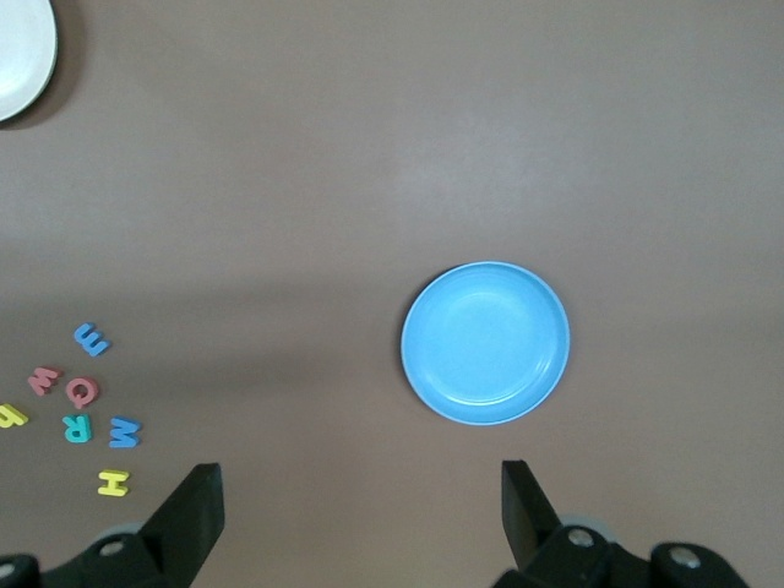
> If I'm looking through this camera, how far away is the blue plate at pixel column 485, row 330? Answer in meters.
0.569 meters.
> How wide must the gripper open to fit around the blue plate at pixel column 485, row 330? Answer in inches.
7.7 inches.
